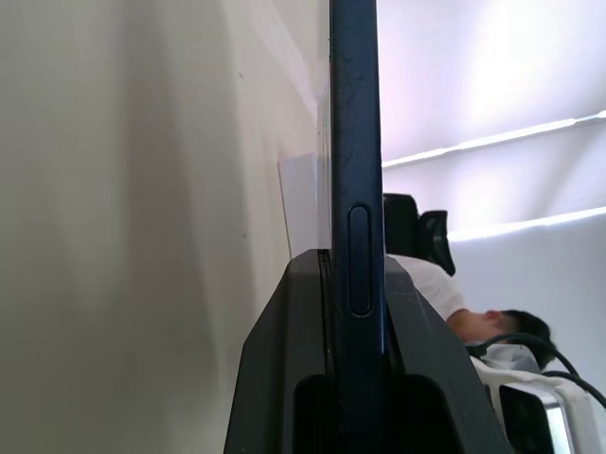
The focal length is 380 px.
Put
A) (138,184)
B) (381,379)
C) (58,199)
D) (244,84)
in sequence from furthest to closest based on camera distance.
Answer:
(244,84) → (138,184) → (58,199) → (381,379)

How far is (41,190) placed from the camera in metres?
0.08

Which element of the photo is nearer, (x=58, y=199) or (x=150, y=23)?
(x=58, y=199)

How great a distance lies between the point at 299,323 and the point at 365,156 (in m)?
0.03

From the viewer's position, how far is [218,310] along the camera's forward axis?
0.448ft

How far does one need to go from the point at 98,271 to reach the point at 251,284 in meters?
0.08

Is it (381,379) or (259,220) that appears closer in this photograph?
(381,379)

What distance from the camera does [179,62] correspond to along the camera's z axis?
0.14 metres

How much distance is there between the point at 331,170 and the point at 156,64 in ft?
0.32

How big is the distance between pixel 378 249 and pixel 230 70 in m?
0.16

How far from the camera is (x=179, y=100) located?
140 millimetres

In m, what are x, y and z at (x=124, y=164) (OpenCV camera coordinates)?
(-0.050, -0.018, 0.105)

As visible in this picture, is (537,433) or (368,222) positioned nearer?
(368,222)

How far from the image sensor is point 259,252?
0.598 feet

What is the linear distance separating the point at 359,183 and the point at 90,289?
0.217ft

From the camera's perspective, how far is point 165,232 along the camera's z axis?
0.12 meters

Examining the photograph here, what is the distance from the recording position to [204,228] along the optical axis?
138 millimetres

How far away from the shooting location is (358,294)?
0.06m

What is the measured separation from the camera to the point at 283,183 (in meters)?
0.23

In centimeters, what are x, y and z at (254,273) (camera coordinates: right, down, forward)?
(-2.2, 2.2, 17.2)

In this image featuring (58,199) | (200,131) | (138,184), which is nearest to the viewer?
(58,199)

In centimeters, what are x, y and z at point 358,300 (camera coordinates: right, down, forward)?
(1.0, 1.2, 6.3)

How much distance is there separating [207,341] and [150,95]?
8.5cm
